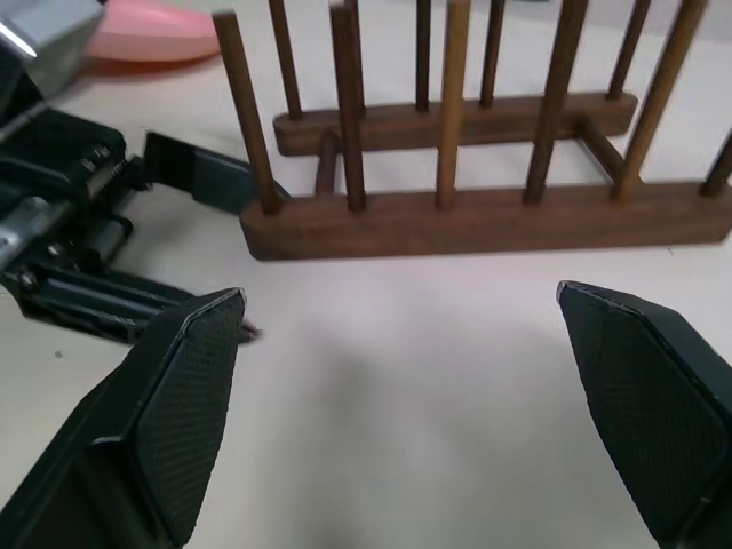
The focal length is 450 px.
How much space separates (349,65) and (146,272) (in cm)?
12.1

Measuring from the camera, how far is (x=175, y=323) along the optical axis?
7.4 cm

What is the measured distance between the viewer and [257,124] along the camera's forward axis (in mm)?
170

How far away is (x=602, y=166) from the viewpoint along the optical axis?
23.7 cm

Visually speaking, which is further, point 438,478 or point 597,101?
point 597,101

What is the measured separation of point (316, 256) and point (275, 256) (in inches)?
0.70

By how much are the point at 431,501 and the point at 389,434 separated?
2.2 cm

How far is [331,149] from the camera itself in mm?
252

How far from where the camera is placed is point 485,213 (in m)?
0.183

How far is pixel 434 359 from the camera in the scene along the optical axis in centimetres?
15.2

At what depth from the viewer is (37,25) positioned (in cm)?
11.7

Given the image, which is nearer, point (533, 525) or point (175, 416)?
point (175, 416)

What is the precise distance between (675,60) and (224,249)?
0.190m

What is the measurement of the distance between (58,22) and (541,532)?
0.599ft

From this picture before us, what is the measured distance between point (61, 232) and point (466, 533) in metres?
0.158

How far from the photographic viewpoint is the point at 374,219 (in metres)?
0.184

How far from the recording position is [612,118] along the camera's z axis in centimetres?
25.8

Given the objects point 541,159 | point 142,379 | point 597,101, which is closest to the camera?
point 142,379

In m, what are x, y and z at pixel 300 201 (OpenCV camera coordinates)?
(-0.026, -0.031, 0.196)

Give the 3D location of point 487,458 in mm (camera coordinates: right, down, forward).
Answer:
(36, 51, 126)

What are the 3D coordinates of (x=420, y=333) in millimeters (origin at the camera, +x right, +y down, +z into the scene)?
(21, 21, 160)

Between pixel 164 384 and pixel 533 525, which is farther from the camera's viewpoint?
pixel 533 525

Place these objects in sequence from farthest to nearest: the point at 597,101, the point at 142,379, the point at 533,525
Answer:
the point at 597,101 → the point at 533,525 → the point at 142,379
